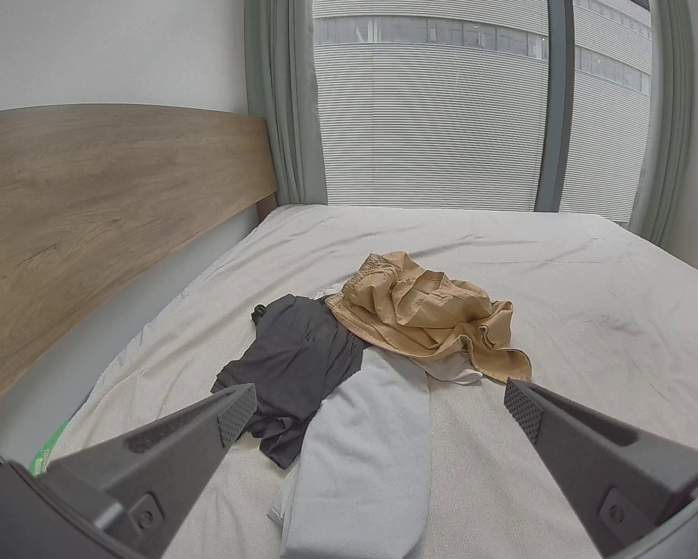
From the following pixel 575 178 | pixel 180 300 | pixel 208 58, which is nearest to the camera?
pixel 180 300

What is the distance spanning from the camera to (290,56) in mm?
1008

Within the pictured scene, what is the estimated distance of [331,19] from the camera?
1057 millimetres

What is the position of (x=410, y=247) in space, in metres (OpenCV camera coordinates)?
(0.202, -0.104, 0.868)

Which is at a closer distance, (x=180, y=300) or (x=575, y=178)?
(x=180, y=300)

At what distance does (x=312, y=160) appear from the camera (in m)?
1.30

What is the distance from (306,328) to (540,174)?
66.27 inches

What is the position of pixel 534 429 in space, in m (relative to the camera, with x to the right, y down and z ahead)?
(0.061, 0.052, 0.072)

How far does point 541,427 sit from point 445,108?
158.4 centimetres

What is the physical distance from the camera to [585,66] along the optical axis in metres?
0.89

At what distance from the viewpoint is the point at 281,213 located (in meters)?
1.26

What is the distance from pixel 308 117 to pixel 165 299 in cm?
103.1

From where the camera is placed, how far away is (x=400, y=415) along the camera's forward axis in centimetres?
35.5

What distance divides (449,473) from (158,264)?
77.1cm

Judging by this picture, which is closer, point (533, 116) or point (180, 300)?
point (180, 300)

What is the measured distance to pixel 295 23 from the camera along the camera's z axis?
920mm

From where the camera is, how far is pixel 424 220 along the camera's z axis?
1.14 m

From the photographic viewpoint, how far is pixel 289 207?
136.4 centimetres

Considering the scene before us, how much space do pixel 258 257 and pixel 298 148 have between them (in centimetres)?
72.2

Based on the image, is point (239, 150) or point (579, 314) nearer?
point (579, 314)

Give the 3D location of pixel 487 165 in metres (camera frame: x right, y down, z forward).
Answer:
(0.800, -0.653, 1.346)

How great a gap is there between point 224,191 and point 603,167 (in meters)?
2.10

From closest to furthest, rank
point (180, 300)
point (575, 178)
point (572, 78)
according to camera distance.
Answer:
point (180, 300), point (572, 78), point (575, 178)
